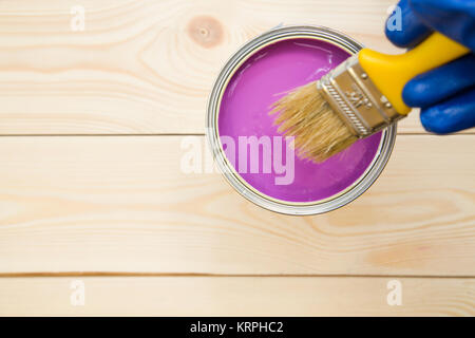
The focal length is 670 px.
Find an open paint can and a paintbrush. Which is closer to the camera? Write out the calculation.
Open paint can: pixel (263, 141), depth ≈ 47.8 cm
Paintbrush: pixel (357, 98), depth ≈ 42.6 cm
Depths: 42.6 < 47.8
Closer: paintbrush
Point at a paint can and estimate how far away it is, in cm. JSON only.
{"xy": [231, 167], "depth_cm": 47.1}
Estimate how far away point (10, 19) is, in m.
0.53
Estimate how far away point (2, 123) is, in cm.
53.2
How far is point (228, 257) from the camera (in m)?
0.53
